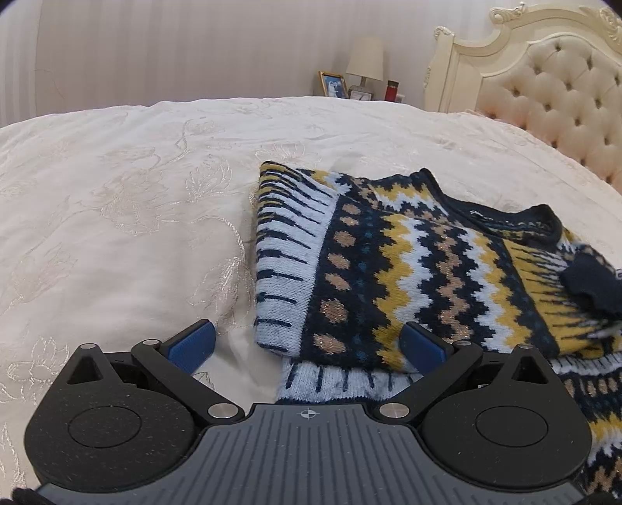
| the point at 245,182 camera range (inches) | 7.4 |
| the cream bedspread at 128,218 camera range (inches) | 5.5 |
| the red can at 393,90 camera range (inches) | 44.3 |
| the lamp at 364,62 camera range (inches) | 44.3 |
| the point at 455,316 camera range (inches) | 5.0 |
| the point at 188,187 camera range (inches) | 6.7 |
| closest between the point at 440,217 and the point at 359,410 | point at 359,410 |
